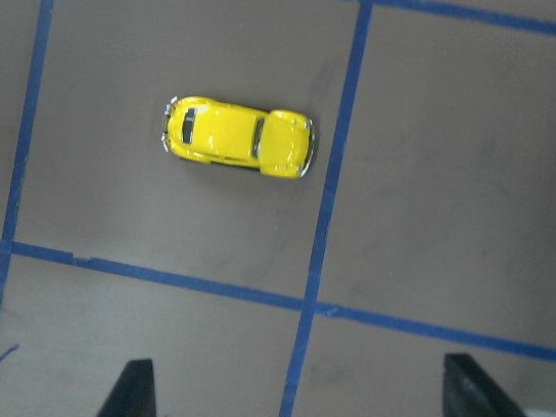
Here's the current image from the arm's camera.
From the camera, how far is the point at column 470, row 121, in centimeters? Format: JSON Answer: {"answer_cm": 36.4}
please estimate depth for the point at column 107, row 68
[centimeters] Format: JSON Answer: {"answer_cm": 36.2}
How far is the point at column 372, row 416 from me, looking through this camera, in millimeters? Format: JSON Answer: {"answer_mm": 383}
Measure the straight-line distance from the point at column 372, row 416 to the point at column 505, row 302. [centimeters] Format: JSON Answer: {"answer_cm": 13.7}
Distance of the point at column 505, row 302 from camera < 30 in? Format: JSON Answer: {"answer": true}
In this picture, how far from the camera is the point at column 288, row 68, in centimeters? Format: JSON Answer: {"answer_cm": 36.3}
